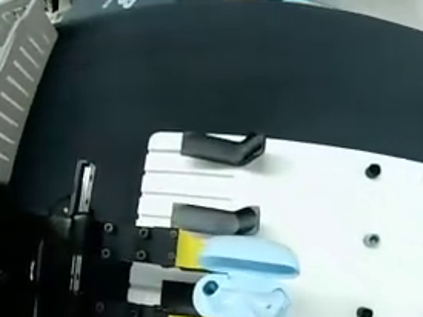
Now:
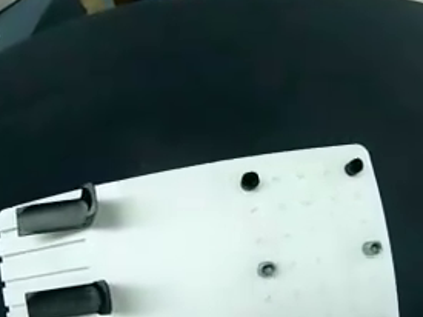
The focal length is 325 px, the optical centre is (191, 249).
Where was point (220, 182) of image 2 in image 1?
[351, 165]
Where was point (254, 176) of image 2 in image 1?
[377, 168]
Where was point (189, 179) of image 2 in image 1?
[329, 154]
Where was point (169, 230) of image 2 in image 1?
[306, 188]
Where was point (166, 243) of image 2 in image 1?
[301, 198]
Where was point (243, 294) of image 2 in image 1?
[352, 255]
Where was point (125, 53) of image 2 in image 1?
[288, 41]
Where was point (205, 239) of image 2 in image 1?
[331, 203]
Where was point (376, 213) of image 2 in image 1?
out of view
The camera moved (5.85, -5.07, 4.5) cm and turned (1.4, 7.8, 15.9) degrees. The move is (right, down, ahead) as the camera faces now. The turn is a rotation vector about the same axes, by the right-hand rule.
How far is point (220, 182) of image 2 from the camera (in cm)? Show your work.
In image 1: (351, 165)
Lens distortion: too large to triangulate
Depth by eye: about 22.1 cm
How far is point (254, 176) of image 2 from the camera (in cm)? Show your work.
In image 1: (377, 168)
Lens distortion: too large to triangulate
Depth by eye: about 20.8 cm
